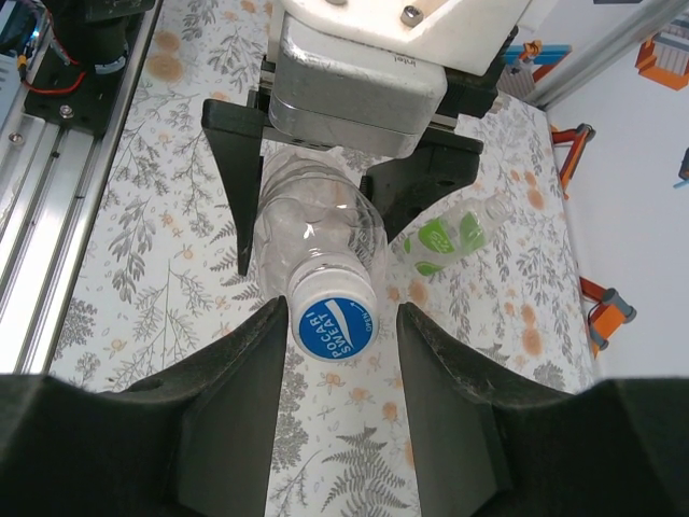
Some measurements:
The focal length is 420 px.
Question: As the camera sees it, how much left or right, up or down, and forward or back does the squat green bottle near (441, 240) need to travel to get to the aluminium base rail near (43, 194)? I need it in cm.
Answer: left: 39.0cm; up: 4.0cm; back: 8.7cm

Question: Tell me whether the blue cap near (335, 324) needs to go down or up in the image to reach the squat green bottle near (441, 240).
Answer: up

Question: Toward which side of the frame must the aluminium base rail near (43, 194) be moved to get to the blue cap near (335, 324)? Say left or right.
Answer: right

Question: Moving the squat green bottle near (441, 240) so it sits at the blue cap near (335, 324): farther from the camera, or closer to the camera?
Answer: closer

